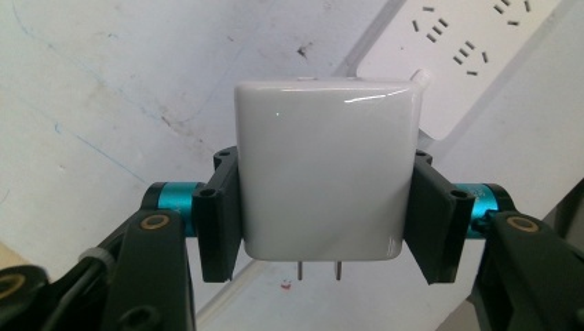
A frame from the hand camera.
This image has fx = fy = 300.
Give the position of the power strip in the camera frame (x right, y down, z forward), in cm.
11.6, -8.9, 21.0
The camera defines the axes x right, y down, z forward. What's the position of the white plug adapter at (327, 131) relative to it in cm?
1.0, -0.9, 8.4
